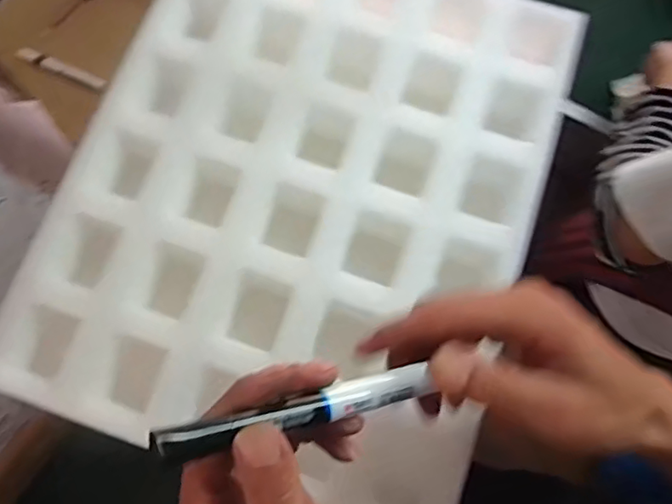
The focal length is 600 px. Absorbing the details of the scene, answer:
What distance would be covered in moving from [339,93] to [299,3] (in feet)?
0.29

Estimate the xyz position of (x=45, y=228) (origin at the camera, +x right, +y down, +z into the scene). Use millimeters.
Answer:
(-209, -17, 418)

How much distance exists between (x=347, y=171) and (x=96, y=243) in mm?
187

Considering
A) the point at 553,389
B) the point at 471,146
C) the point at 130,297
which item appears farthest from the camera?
the point at 471,146

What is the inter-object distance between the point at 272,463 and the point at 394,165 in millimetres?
296

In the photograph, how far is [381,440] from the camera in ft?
1.35

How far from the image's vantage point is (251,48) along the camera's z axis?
1.555 feet

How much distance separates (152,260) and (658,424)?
314mm

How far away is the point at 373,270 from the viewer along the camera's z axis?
447 mm

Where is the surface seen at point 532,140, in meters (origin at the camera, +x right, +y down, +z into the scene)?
(0.144, -0.082, 0.457)

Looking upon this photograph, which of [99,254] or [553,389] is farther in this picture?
[99,254]

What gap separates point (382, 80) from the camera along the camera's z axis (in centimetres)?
46.6

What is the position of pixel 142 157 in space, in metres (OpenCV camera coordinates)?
(-0.143, -0.069, 0.433)

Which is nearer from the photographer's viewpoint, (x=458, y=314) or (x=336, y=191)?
(x=458, y=314)

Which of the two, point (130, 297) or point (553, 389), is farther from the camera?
point (130, 297)

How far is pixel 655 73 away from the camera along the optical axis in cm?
79.2

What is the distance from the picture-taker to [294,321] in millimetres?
410

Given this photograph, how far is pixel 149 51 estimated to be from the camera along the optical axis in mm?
462

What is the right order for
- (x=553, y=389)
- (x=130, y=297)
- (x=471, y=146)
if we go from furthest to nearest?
(x=471, y=146) → (x=130, y=297) → (x=553, y=389)

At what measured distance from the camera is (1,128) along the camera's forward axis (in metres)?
0.71

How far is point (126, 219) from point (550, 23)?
36.3 cm

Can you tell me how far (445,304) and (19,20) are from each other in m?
0.89

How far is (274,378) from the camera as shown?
252mm
